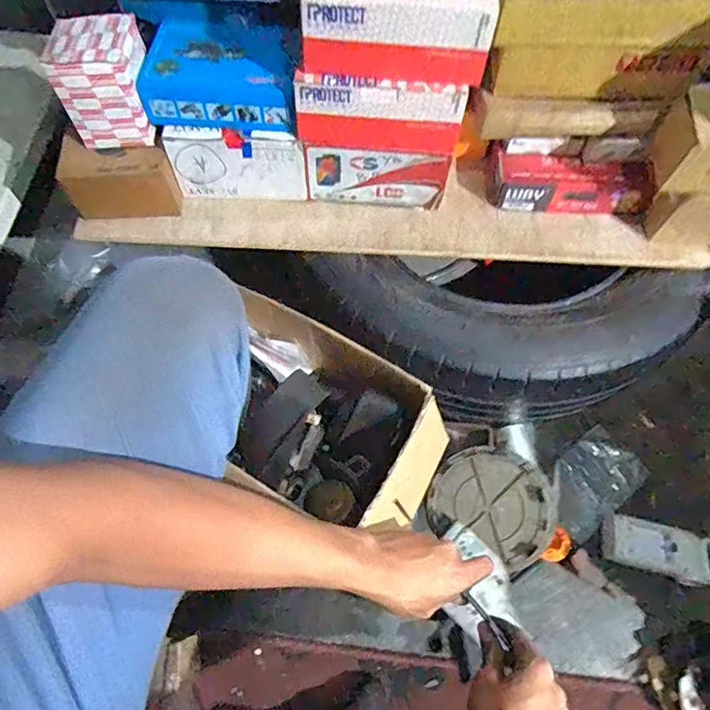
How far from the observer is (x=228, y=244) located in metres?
0.638

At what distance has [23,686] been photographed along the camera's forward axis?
13.06 inches

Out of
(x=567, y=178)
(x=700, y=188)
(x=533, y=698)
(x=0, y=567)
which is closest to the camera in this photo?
(x=0, y=567)

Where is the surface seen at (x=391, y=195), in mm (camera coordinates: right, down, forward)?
(46, -208, 653)

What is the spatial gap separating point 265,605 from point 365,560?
297 mm

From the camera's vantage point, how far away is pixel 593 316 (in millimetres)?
624

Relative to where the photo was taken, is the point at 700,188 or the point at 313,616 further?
the point at 313,616

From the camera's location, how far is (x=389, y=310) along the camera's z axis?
0.633 meters

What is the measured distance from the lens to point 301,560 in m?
0.378

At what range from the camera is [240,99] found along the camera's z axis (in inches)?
21.84

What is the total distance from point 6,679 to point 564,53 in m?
0.761

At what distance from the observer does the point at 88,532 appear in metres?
0.276

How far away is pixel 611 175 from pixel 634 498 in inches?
17.23

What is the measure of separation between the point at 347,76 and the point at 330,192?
0.512ft

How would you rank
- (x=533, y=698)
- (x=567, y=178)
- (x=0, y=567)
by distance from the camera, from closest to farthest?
(x=0, y=567) < (x=533, y=698) < (x=567, y=178)

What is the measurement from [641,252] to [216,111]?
1.805 ft

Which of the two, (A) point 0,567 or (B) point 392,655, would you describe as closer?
(A) point 0,567

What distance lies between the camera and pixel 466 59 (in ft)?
1.633

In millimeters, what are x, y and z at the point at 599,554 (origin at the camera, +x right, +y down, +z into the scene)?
(327, 269, 673)

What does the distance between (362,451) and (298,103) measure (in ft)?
1.299

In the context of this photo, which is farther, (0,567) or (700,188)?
(700,188)

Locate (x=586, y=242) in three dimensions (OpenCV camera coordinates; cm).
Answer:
(29.6, -14.4, 65.5)

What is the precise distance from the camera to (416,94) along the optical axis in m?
0.527
